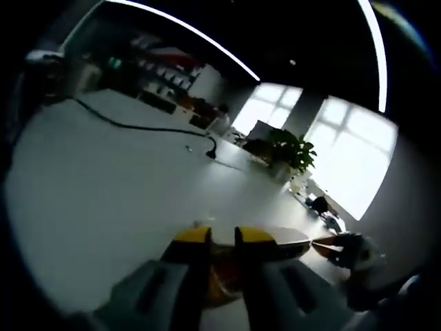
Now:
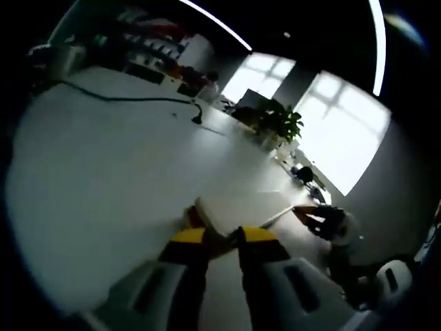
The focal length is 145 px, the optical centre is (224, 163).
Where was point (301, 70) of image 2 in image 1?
[308, 98]
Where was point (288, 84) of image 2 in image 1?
[296, 113]
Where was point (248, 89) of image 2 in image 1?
[258, 121]
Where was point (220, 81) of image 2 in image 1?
[230, 113]
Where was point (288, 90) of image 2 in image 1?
[297, 119]
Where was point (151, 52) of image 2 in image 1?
[164, 81]
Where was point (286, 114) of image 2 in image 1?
[299, 144]
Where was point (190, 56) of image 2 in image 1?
[201, 88]
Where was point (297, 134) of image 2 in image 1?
[310, 164]
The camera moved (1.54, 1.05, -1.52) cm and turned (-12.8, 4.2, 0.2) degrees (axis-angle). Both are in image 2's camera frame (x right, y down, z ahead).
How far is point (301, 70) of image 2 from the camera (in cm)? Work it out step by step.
Match in image 1: (308, 98)
Lens distortion: too large to triangulate
Depth ≈ 232.7 cm
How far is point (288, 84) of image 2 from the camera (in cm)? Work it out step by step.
Match in image 1: (296, 113)
Lens distortion: too large to triangulate
Depth ≈ 255.0 cm
